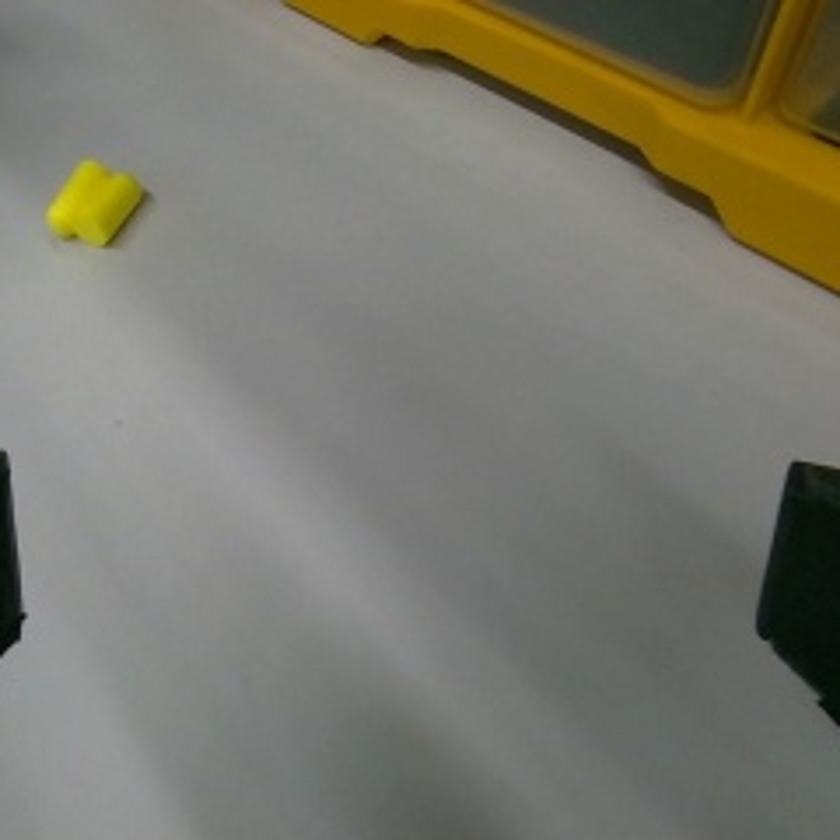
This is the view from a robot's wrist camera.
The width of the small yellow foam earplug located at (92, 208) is 0.020 m.
